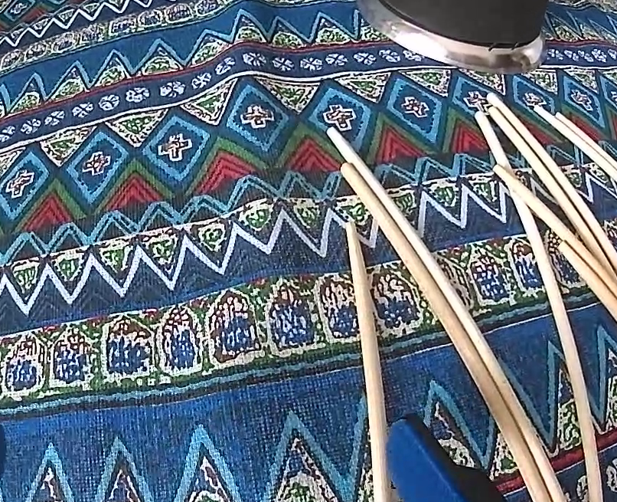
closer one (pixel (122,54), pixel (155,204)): Pixel (155,204)
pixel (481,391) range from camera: 13.9 centimeters
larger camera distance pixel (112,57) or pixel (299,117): Pixel (112,57)
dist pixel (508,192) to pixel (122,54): 20.8 centimeters
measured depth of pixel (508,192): 18.5 centimeters
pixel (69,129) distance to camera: 20.0 centimeters
